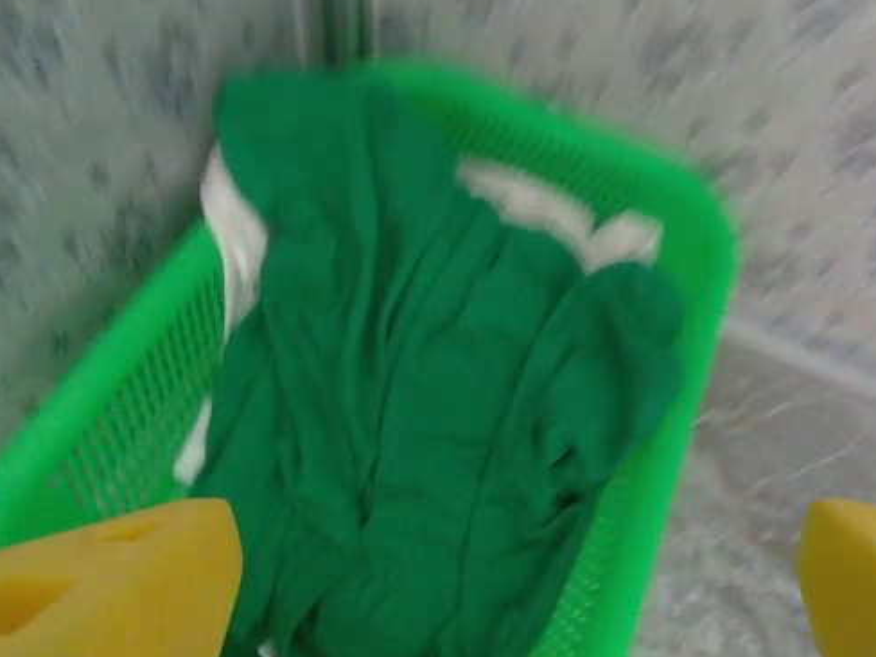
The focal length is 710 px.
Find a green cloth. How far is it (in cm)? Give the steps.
Position in the image: (437, 390)
Edge pixels: (218, 381), (666, 406)
Apparent size = sqrt((666 - 218)^2 + (406 - 381)^2) = 449 px
Physical size: about 23.5 cm
Depth = focal length * physical size / apparent size = 710 * 23.5 / 449 = 37.2 cm
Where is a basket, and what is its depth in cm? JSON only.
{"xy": [94, 456], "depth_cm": 31.7}
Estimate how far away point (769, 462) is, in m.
0.44
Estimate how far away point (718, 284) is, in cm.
38.9
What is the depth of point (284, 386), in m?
0.37
